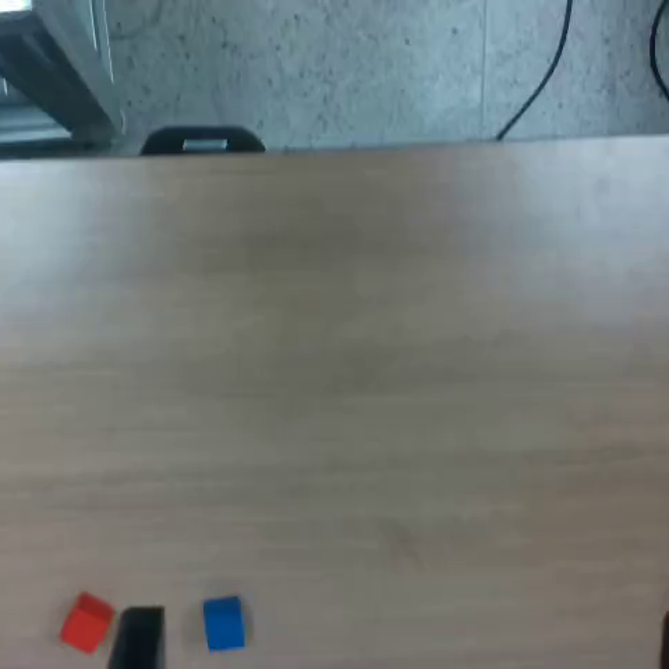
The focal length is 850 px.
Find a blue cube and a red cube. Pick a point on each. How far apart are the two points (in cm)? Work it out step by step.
Blue cube: pixel (223, 613), depth ≈ 57.4 cm
Red cube: pixel (87, 623), depth ≈ 56.4 cm
Difference across the image ≈ 9.0 cm
Depth difference = 57.4 - 56.4 = 1.0 cm
Distance = sqrt(difference across the image^2 + depth difference^2) = sqrt(9.0^2 + 1.0^2) = 9.1 cm
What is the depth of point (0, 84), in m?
1.085
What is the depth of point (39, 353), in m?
0.566
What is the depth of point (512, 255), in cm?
57.4
